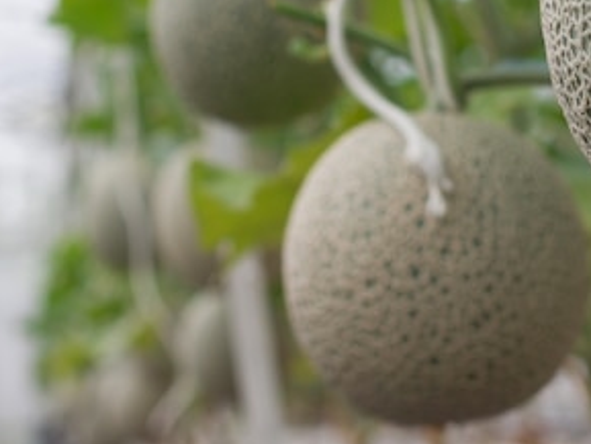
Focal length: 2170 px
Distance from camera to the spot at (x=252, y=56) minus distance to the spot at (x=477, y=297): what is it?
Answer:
Around 28.5 cm, I think.
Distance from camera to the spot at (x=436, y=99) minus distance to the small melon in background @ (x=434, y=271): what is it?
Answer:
Around 12.4 cm, I think.
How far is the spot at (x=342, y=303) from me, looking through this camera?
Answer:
That's 83.9 cm.
